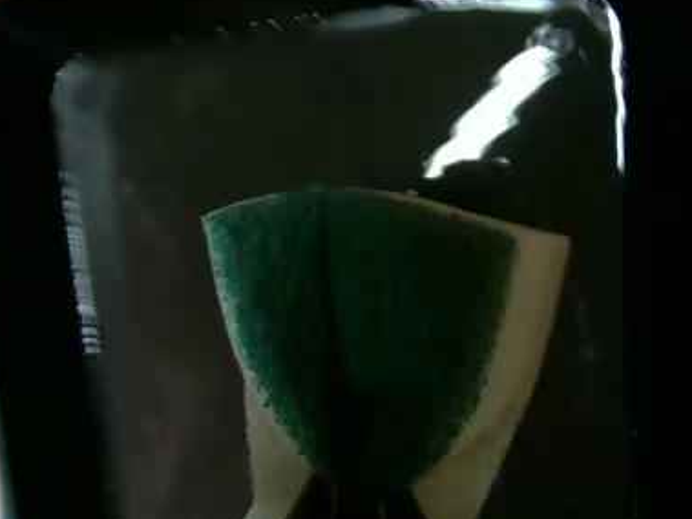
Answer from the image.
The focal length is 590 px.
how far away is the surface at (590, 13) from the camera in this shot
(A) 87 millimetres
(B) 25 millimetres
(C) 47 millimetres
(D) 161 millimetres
D
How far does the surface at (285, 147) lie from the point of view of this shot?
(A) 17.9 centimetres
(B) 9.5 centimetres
A
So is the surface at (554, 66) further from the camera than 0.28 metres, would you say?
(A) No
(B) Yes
A
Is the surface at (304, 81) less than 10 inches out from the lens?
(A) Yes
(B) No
A
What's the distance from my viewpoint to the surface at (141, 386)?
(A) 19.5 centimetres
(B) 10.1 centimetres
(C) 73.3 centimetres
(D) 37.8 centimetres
A
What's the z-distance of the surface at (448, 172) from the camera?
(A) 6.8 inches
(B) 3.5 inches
A
